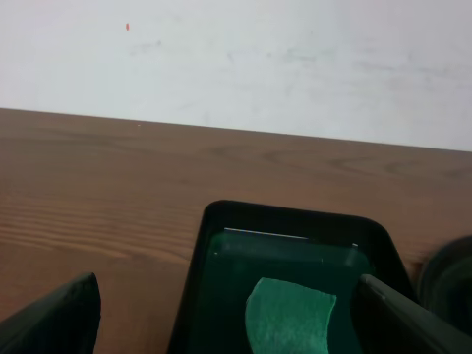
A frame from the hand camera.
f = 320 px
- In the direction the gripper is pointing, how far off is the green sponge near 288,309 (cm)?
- The fingertips would draw even with the green sponge near 288,309 after a forward move of 10.3 cm.
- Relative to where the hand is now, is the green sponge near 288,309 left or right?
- With respect to the fingers, the green sponge near 288,309 is located on the right.
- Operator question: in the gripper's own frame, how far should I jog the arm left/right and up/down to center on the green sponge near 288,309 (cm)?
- In the gripper frame, pointing the fingers straight at the green sponge near 288,309 calls for a shift of 4.8 cm to the right and 12.4 cm down.
